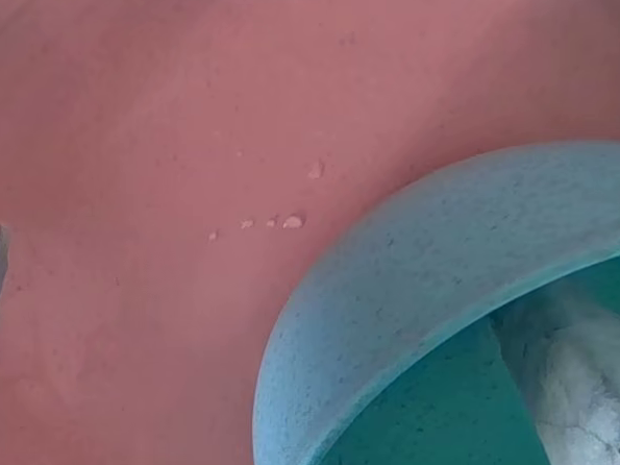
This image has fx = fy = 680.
6.7 cm — is the point at 255,328 closer than that to the camera?
=> no
If I'm looking through this camera, how far away is the point at 159,323?
=> 14.9 cm
How far back from the lens is the point at 356,225?
=> 14.2 cm
Depth reading at the point at 514,427?
=> 16.9 cm
In this photo, does the point at 453,411 lie less than 13 cm from the point the shot was taken from?
=> no
